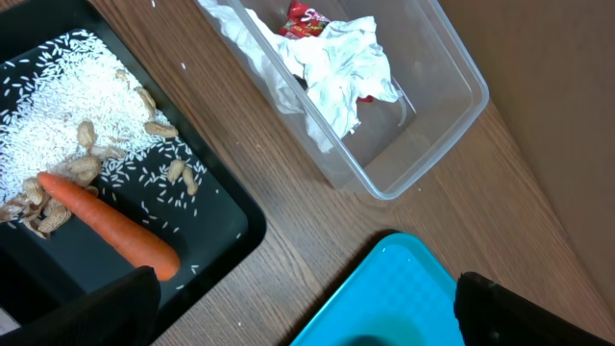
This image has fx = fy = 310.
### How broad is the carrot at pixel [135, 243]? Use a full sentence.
The true width of the carrot at pixel [135, 243] is 24mm.

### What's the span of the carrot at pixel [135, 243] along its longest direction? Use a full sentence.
The maximum extent of the carrot at pixel [135, 243] is roughly 137mm.

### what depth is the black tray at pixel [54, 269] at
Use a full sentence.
Seen from the camera, the black tray at pixel [54, 269] lies at a depth of 263mm.

